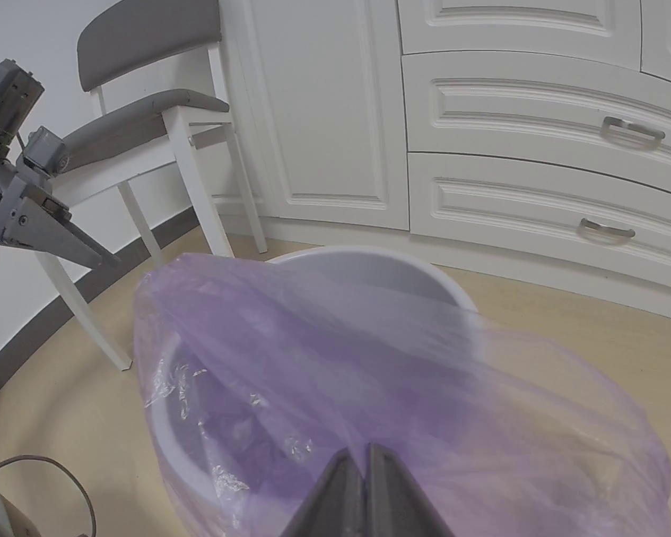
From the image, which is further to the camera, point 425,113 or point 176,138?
point 425,113

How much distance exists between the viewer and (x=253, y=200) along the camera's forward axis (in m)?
0.771

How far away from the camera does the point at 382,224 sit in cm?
64.9

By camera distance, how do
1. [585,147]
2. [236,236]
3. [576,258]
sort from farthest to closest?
[236,236], [576,258], [585,147]

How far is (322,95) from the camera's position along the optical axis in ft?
1.798

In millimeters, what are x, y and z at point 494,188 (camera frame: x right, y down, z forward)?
(295, -158, 464)

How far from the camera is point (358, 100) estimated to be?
0.515m

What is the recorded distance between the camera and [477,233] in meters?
0.526

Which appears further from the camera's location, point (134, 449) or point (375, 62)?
point (375, 62)

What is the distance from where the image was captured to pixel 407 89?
1.492 ft

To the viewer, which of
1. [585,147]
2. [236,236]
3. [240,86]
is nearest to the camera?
[585,147]

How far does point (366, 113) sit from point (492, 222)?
33.3cm

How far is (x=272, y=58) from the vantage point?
550 millimetres

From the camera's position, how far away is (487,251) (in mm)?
542

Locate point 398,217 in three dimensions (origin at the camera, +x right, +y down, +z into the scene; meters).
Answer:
(0.142, -0.118, 0.616)

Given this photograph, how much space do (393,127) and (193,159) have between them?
14.44 inches

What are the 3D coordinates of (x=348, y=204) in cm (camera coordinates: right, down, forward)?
(3.0, -15.7, 67.3)

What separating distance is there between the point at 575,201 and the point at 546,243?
101mm

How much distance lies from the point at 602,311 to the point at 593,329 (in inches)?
2.70

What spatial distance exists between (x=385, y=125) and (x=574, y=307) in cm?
53.2

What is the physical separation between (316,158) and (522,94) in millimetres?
450

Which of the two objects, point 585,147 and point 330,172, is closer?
point 585,147

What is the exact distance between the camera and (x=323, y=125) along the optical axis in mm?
588
